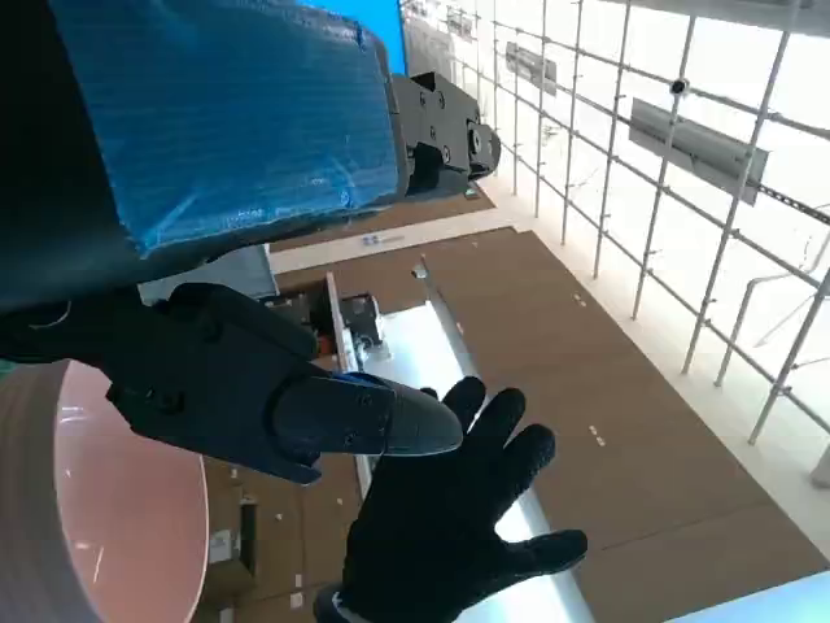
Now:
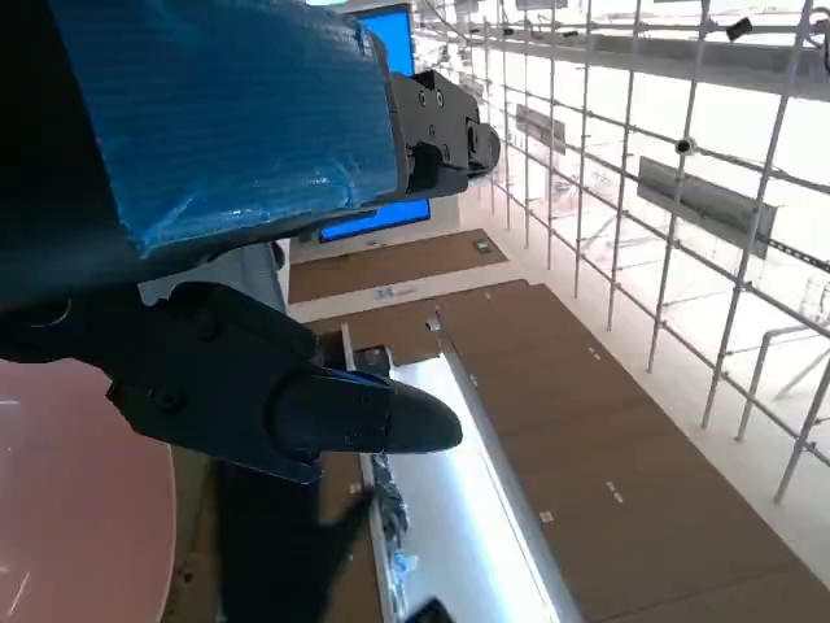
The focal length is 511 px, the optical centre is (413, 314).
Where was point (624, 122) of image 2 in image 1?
[618, 61]
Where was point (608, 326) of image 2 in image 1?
[595, 273]
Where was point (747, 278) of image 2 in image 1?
[735, 225]
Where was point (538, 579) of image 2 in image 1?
[522, 519]
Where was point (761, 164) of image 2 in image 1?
[757, 106]
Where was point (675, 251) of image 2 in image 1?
[664, 197]
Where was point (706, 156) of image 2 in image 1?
[700, 97]
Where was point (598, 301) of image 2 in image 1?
[585, 248]
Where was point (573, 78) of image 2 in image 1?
[567, 13]
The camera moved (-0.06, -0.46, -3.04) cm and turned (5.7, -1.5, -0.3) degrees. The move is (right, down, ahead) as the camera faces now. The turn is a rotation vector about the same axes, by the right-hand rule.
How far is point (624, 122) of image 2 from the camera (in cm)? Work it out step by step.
Match in image 1: (618, 61)
Lens distortion: small
Without the rotation = (618, 61) rotated by (-5.7, 1.5, 0.3) degrees = (626, 120)
Shift in x = 626 − 624 = 2 px, too small to triangulate
Depth ≈ 371.7 cm
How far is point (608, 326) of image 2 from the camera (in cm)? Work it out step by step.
Match in image 1: (595, 273)
Lens distortion: small
Without the rotation = (595, 273) rotated by (-5.7, 1.5, 0.3) degrees = (610, 325)
Shift in x = 610 − 608 = 2 px, too small to triangulate
Depth ≈ 384.3 cm
